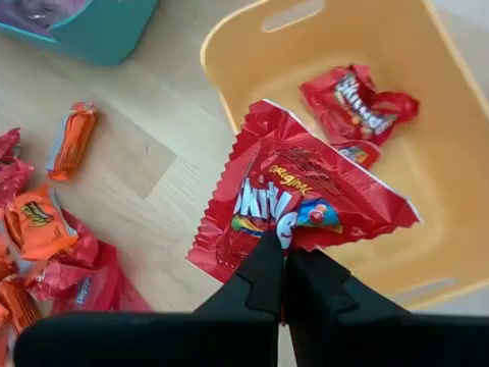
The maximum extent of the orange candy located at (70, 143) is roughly 0.073 m.
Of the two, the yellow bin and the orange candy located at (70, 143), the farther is the orange candy.
